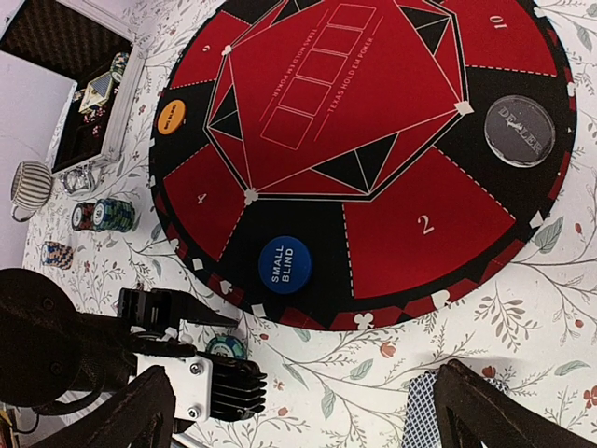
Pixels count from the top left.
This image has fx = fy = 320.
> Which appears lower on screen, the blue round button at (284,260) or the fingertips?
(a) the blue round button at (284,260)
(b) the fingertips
(b)
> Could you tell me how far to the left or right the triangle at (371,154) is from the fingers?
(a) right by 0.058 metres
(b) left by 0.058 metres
(a)
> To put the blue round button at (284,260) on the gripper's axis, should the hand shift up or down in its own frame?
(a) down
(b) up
(a)
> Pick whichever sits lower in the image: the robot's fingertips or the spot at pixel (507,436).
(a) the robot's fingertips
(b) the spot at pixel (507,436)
(b)
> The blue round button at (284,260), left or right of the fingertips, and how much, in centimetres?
Left by 1.3 centimetres
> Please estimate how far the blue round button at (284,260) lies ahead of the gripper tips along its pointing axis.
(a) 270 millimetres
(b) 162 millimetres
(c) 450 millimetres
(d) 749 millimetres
(b)
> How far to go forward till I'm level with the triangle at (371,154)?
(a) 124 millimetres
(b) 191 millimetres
(b)
